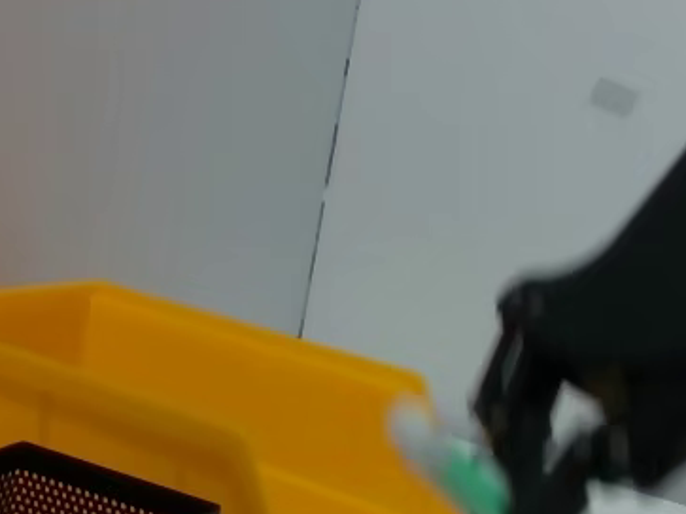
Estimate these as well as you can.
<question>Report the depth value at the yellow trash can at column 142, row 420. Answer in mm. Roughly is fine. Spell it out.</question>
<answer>three hundred eighty-five millimetres</answer>
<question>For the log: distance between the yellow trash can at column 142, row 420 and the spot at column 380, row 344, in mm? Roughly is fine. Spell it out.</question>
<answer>four hundred ninety-seven millimetres</answer>
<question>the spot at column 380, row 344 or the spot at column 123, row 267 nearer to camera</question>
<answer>the spot at column 123, row 267</answer>
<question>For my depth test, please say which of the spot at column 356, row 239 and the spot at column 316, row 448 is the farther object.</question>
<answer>the spot at column 356, row 239</answer>
